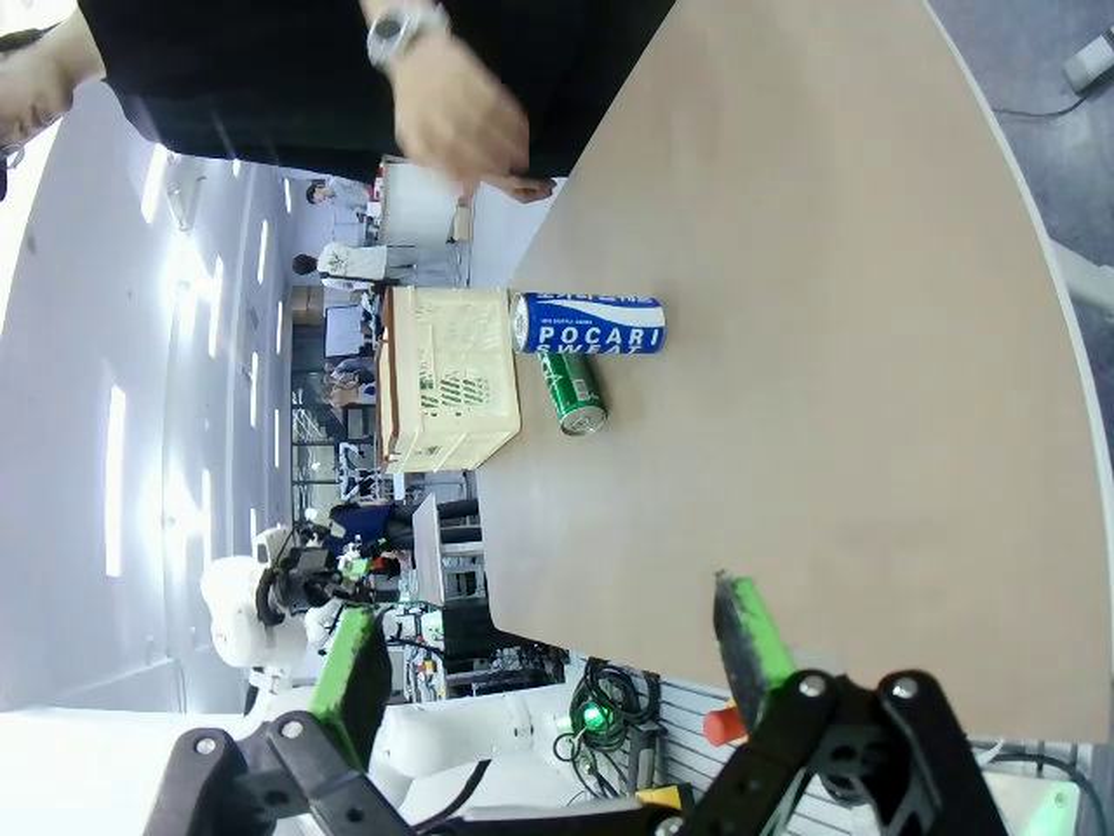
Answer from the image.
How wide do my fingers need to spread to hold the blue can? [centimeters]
Approx. 4.7 centimetres.
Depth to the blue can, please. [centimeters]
Approx. 51.4 centimetres.
